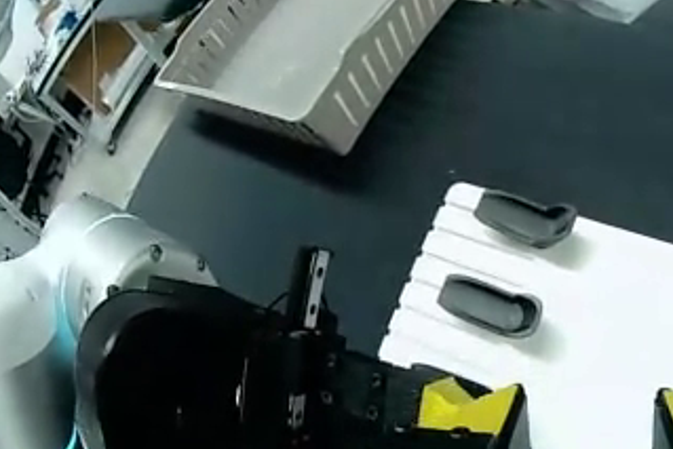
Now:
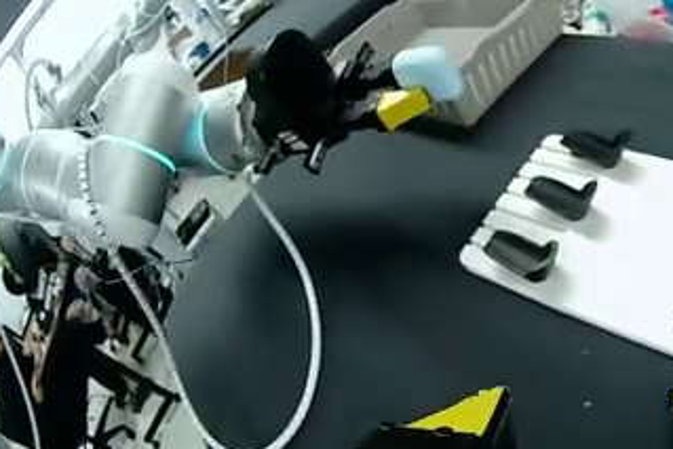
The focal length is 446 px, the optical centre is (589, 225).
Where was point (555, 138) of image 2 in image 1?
[466, 192]
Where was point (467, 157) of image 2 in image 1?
[348, 208]
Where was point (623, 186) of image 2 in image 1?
[571, 274]
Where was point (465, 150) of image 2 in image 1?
[344, 197]
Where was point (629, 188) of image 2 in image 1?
[580, 277]
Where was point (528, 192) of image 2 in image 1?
[446, 306]
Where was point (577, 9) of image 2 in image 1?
out of view
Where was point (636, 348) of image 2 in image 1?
out of view
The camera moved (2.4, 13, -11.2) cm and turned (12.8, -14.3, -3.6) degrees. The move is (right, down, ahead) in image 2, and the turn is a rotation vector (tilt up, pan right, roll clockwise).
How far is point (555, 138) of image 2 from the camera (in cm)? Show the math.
Same point in image 1: (466, 192)
Lens distortion: small
Corrected for the turn = (466, 192) rotated by (-12.8, 14.3, 3.6) degrees = (579, 288)
Shift in y = 288 - 138 = 150 px
Pixels from centre = 288 - 225 = 63 px
Depth = (focal length · move down - pixels from centre · move ahead) / shift = (446 · 13 - 63 · (-11.2)) / 150 = (5798 - (-705.6)) / 150 = 6503.6 / 150 = 43.4 cm
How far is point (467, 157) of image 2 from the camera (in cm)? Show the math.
Same point in image 1: (348, 208)
Lens distortion: too large to triangulate
Estimated depth ≈ 46.7 cm
